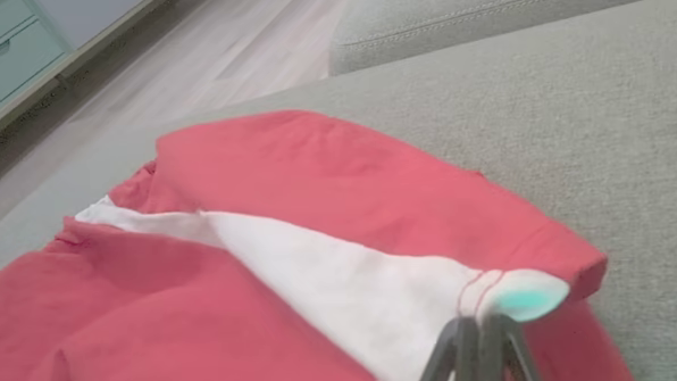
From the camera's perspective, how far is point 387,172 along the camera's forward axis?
0.19 metres

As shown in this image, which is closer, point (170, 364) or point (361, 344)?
point (361, 344)

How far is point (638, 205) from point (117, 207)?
24.0 cm

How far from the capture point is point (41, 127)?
100.97 inches

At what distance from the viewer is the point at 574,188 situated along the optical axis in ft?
0.69

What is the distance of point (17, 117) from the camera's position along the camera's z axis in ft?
8.49

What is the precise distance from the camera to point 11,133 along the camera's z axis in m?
2.60

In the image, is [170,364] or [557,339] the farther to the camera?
[170,364]

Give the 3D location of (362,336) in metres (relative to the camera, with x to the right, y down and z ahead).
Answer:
(0.005, 0.033, 0.127)

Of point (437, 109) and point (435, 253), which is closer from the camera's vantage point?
point (435, 253)

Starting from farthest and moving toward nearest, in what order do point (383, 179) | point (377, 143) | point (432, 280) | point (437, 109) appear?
point (437, 109) → point (377, 143) → point (383, 179) → point (432, 280)

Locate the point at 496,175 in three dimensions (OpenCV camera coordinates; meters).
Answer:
(0.068, -0.008, 0.241)

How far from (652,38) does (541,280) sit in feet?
0.77

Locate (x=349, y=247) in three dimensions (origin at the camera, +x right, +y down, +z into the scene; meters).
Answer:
(0.003, 0.015, 0.152)

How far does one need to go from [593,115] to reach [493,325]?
0.600 feet

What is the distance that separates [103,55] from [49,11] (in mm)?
699

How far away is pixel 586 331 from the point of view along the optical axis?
144 mm

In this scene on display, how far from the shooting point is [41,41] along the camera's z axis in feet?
8.00

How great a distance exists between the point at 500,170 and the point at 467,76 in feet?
0.38

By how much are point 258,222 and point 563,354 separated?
10.1 cm

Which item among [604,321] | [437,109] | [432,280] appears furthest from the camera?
[437,109]

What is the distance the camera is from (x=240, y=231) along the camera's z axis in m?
0.19

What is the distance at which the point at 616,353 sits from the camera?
14.1 centimetres
